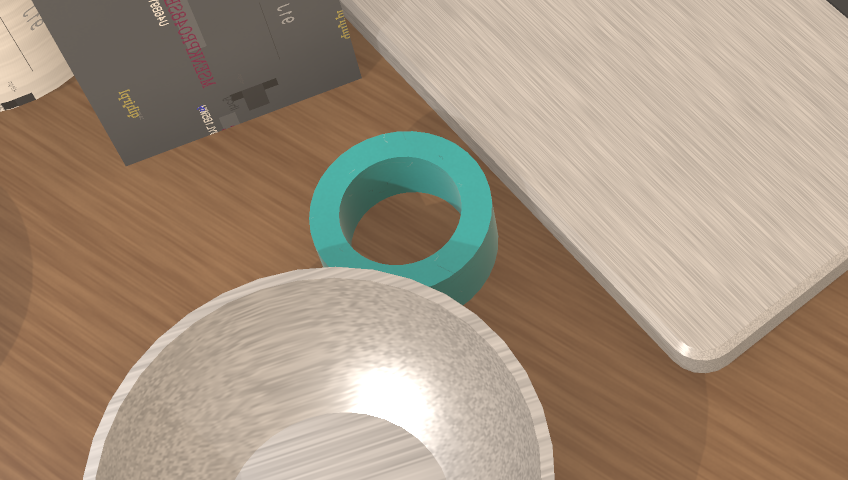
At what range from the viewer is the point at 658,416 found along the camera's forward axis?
0.40 metres

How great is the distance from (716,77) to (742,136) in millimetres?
20

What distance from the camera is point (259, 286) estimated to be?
39.7cm

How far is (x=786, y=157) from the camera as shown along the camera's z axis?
1.378 ft

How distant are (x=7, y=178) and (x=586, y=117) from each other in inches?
6.51

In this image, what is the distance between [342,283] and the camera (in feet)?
1.30

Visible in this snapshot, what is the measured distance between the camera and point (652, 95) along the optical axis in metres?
0.43

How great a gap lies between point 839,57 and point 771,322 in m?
0.08

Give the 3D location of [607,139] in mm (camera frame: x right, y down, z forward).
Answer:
(49, -27, 429)

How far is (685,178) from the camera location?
1.381 feet

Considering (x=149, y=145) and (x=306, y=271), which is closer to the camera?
(x=306, y=271)

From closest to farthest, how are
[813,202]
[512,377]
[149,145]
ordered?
[512,377], [813,202], [149,145]

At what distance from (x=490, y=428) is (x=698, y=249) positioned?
0.235 ft

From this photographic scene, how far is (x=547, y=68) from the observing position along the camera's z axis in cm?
44.2

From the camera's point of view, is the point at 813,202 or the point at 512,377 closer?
the point at 512,377

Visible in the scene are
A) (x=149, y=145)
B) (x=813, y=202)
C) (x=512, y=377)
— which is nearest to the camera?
(x=512, y=377)

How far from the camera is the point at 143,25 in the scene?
41.0cm

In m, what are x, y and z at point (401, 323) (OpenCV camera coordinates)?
(-0.006, 0.021, 0.400)

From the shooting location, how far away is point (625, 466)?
399 mm

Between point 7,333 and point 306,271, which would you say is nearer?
point 306,271

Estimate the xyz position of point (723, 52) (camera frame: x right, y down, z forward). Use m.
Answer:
(0.081, -0.051, 0.437)

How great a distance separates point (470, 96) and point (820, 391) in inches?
4.78

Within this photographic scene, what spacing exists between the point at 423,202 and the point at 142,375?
0.10 metres
